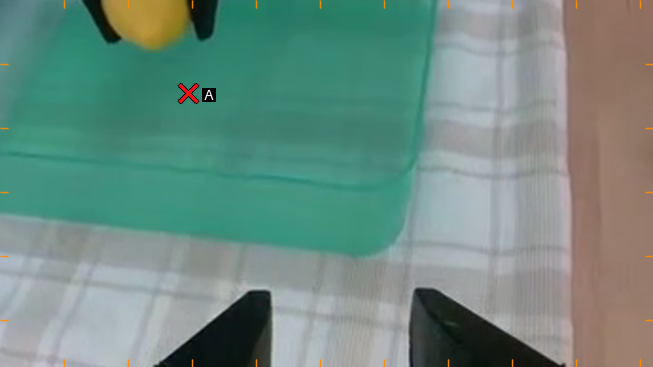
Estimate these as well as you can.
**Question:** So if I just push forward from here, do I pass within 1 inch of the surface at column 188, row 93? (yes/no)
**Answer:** no

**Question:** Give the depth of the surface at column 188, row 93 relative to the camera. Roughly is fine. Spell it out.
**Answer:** thirteen inches

